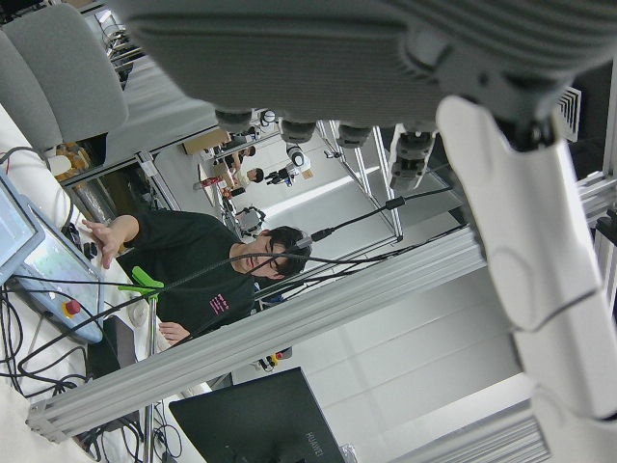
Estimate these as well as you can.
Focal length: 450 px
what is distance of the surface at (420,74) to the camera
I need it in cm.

8.2cm

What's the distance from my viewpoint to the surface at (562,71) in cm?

6.8cm

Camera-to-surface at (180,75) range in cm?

8.9cm

